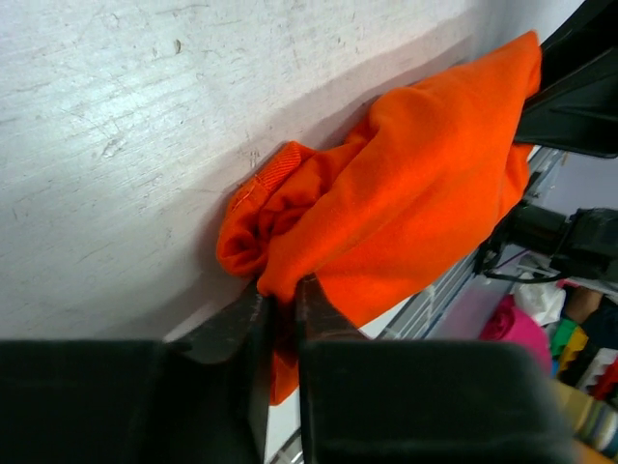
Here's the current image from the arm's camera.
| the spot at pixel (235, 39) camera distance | 11.2 cm |
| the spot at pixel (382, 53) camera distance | 16.9 cm |
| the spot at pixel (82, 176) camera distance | 9.5 cm |
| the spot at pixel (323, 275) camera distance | 14.9 cm |
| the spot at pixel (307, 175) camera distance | 14.3 cm |
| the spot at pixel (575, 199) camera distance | 75.5 cm |
